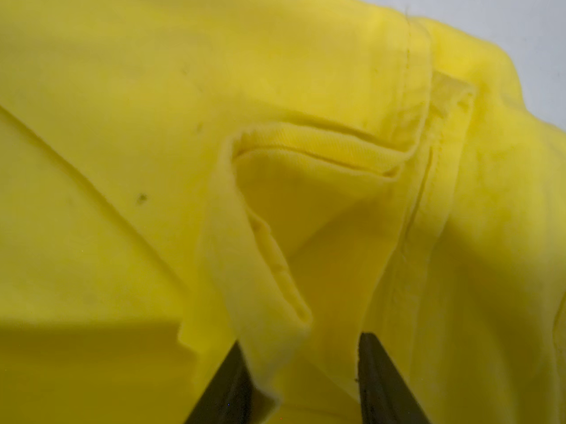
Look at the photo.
For the yellow cloth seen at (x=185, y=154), what's the left/right correction for the gripper? Reply in plain English.
Relative to the jaws, the side-to-side position of the yellow cloth is 5.0 cm to the left.
Forward gap along the gripper's pointing direction between gripper tips and the yellow cloth? Reply in plain English.
For the fingertips to be even with the yellow cloth, the arm must advance 6.1 cm.
The yellow cloth: how far above or below the gripper axis, as the wrist camera sees it? Reply in plain English.
In the wrist view, the vertical jog that puts the tool tip in line with the yellow cloth is 3.9 cm up.
